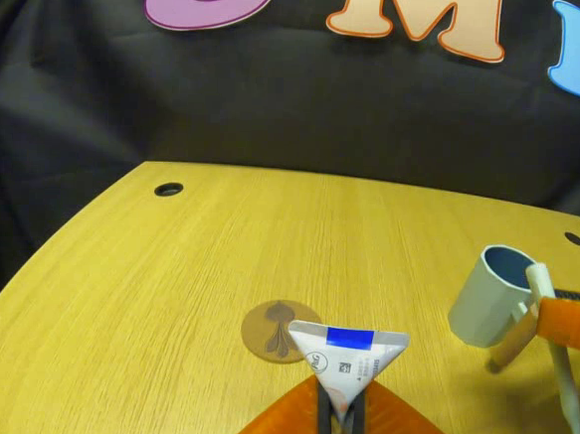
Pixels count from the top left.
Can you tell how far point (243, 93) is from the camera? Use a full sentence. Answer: The distance from the camera to point (243, 93) is 572 millimetres.
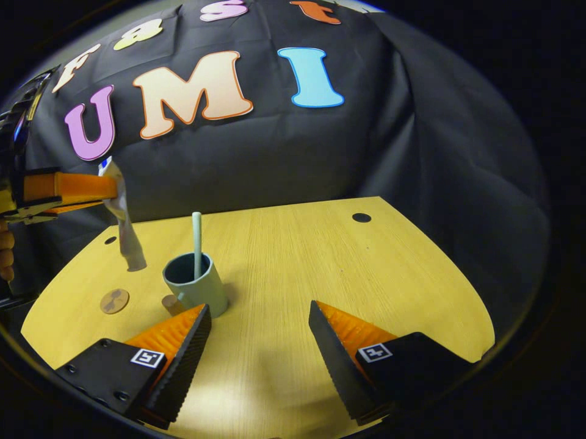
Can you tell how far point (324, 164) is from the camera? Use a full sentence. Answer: The distance from the camera to point (324, 164) is 587 millimetres.
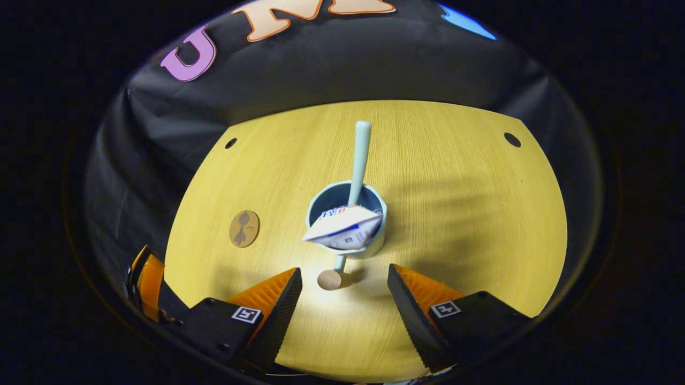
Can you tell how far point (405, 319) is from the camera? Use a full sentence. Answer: The distance from the camera to point (405, 319) is 81 millimetres.
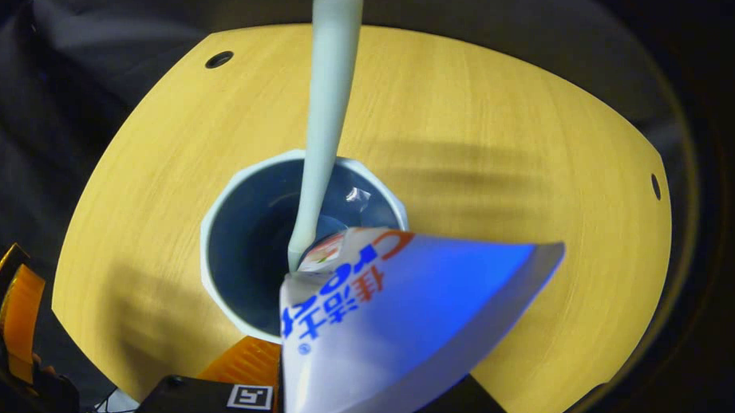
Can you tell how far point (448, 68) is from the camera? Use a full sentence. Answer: The distance from the camera to point (448, 68) is 258 millimetres.
